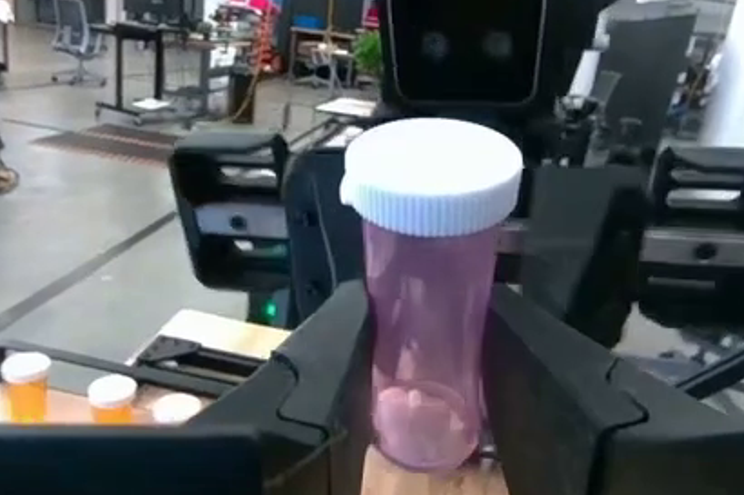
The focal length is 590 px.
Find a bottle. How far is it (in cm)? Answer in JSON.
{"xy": [432, 178], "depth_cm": 8.3}
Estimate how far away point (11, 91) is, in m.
5.34
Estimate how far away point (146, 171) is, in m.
4.30
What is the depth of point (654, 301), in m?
0.18
